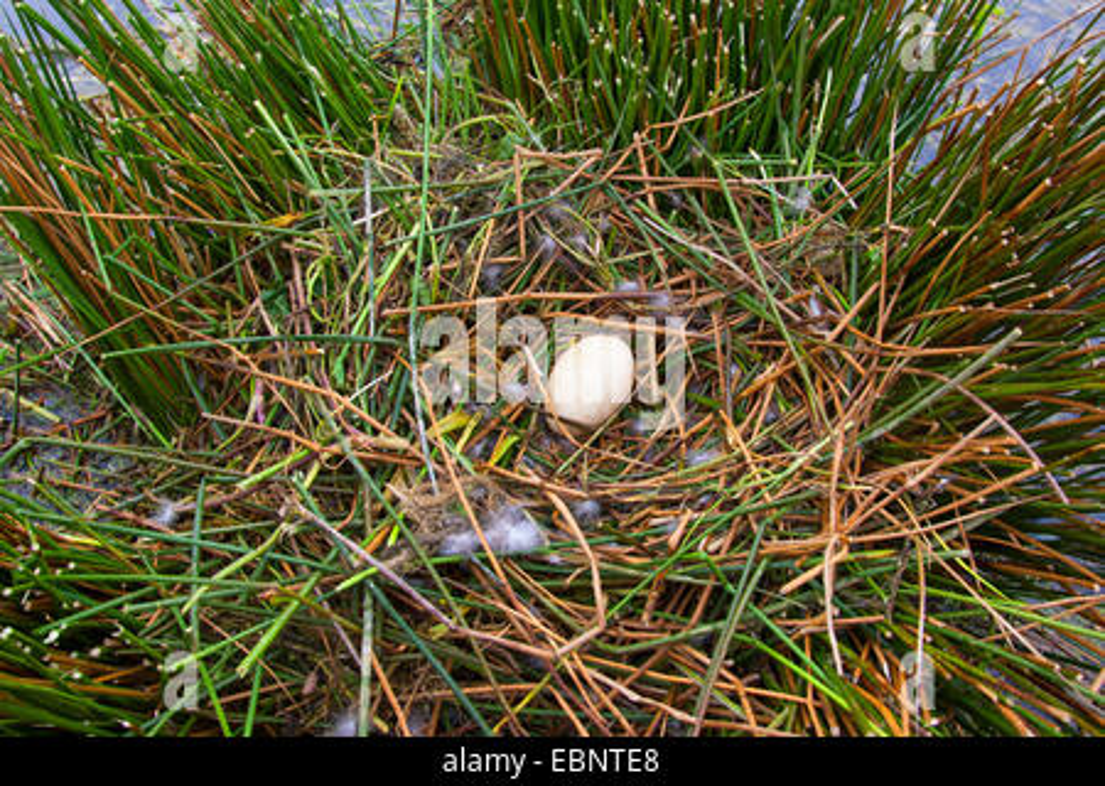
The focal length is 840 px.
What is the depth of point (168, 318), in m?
0.702
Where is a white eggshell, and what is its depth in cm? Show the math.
Pixel: (590, 379)
Edges: (561, 418), (624, 342)
Apparent span = √((624 - 561)² + (418 - 342)²) = 99 px
True span ≈ 8.0 cm
Depth = focal length × true span / apparent span = 840 × 8.0 / 99 = 67.9 cm
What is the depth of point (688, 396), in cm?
70.8
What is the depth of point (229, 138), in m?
0.739
